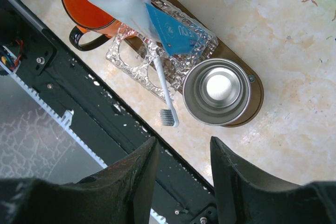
The blue tube at (171, 30) on the left side of the tool? Return a boolean.
true
i need the depth for the blue tube at (171, 30)
182 millimeters
